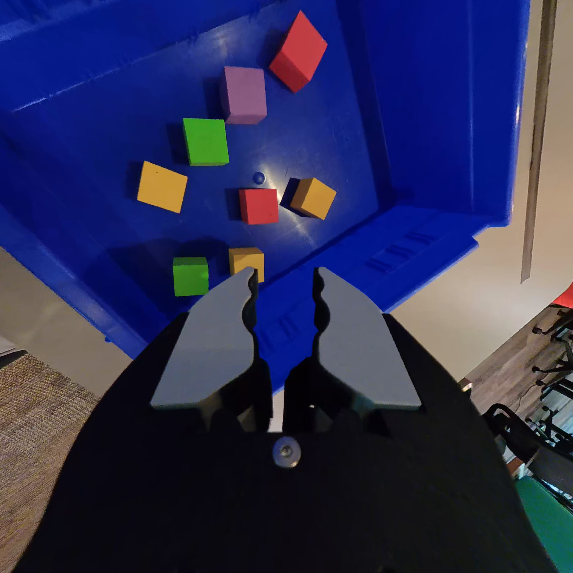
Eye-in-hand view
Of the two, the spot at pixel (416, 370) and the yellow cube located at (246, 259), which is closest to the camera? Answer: the spot at pixel (416, 370)
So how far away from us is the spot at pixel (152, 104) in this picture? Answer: 15.8 cm
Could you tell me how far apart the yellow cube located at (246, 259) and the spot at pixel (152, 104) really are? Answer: 11.8 cm
